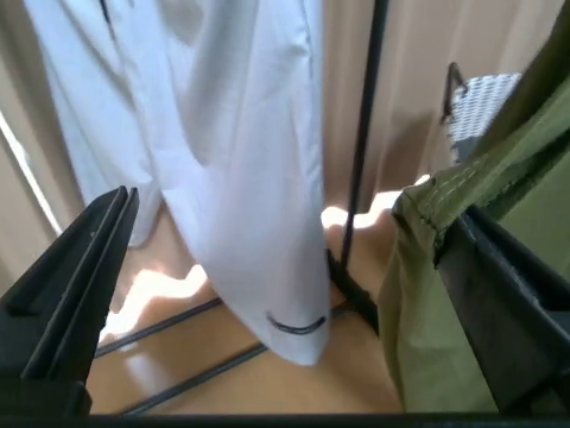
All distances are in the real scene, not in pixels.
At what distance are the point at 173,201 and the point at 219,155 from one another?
13.4 cm

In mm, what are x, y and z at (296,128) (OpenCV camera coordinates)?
(10, -82, 375)

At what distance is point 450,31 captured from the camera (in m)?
0.957

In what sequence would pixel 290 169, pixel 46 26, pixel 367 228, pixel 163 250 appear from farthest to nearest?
1. pixel 367 228
2. pixel 163 250
3. pixel 46 26
4. pixel 290 169

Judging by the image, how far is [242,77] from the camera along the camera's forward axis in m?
0.365

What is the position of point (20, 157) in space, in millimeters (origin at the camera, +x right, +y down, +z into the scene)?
(-438, -94, 603)

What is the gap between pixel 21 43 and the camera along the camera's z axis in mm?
529

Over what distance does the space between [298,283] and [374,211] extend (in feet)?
2.427

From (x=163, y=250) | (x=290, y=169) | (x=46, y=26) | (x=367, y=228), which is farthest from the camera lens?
(x=367, y=228)

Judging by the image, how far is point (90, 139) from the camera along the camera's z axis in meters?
0.611

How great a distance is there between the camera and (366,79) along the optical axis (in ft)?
2.770

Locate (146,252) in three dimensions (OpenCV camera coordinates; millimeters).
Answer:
(-326, 90, 889)

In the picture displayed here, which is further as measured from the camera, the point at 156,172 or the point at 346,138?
the point at 346,138

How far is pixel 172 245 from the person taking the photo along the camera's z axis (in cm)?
89.9

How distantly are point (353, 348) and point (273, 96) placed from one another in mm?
689

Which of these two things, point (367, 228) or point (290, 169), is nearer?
point (290, 169)

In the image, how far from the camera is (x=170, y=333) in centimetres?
90.2

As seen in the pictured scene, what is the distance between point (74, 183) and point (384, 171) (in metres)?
0.808

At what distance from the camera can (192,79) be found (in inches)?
15.76

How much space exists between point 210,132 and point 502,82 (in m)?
0.747

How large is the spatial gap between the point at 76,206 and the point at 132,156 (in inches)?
7.31

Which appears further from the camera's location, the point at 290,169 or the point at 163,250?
the point at 163,250

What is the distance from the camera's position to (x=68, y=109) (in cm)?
59.0
